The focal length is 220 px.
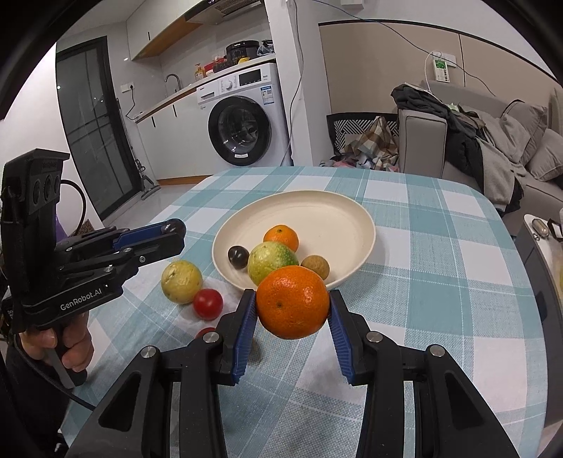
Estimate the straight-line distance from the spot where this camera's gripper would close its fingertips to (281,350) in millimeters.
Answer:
70

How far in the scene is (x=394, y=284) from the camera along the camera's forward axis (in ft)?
0.666

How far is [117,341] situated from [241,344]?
238mm

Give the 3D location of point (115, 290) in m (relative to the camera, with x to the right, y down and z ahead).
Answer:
(-0.110, 0.029, 0.099)

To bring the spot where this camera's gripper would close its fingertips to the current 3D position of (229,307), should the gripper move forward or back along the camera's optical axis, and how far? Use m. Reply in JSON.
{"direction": "forward", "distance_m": 0.085}

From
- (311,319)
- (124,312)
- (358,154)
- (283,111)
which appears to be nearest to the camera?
(311,319)

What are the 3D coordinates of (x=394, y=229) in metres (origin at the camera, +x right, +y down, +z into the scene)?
(0.139, -0.020, 0.268)

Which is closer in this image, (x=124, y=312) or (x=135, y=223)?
(x=124, y=312)

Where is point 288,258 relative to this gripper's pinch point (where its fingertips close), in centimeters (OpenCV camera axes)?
(-0.4, -2.4, 6.4)

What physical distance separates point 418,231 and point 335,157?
141.5 centimetres

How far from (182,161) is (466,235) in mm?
2126

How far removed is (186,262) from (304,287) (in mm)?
162

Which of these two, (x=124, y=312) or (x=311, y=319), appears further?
(x=124, y=312)

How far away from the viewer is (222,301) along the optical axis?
8.05 inches

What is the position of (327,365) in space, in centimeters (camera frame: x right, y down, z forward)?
(2.9, 9.8, 15.4)

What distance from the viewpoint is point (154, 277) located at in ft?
0.883

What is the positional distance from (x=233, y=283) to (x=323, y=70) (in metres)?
1.598

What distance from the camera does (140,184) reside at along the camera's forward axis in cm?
195.7

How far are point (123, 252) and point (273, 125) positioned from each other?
1209mm

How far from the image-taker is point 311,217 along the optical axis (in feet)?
1.002

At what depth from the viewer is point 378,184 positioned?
0.373 m

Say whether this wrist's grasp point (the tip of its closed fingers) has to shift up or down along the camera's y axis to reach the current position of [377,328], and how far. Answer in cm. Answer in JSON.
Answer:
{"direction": "down", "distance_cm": 3.8}

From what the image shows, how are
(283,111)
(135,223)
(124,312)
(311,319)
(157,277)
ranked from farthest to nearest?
(135,223) → (283,111) → (157,277) → (124,312) → (311,319)

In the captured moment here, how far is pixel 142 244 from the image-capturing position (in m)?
0.136

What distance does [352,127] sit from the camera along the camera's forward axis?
1.381 metres

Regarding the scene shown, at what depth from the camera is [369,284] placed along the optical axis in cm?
20.9

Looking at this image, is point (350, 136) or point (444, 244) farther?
point (350, 136)
